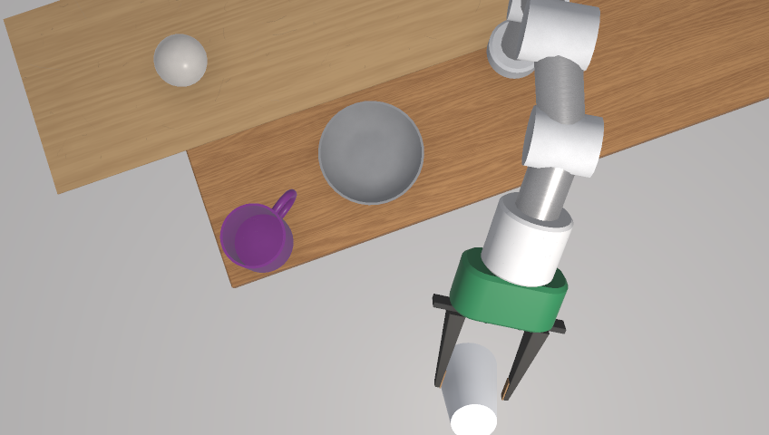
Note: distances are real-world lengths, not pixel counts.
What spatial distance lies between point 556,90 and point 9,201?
1.34 metres

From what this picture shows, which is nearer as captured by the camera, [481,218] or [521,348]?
[521,348]

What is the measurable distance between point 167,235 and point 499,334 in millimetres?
684

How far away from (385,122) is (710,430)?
992mm

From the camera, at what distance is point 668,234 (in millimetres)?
1734

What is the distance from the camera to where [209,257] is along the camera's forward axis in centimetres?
173.1

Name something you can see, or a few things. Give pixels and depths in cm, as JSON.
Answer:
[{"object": "bowl", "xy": [371, 152], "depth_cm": 113.6}, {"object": "mug", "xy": [258, 235], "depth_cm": 112.4}]

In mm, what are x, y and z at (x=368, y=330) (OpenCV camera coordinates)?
(-31, 221, 1713)

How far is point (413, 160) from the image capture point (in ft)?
3.67

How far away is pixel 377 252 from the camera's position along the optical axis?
1.73 m

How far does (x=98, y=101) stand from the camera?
1147mm

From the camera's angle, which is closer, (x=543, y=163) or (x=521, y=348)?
(x=543, y=163)

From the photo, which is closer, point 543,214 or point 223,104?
point 543,214

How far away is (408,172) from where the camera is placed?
44.13 inches

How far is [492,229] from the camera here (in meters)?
0.81

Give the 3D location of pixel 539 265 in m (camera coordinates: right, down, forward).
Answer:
(0.141, 0.044, 0.799)

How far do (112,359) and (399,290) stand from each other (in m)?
0.57

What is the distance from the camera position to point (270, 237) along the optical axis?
112.3cm
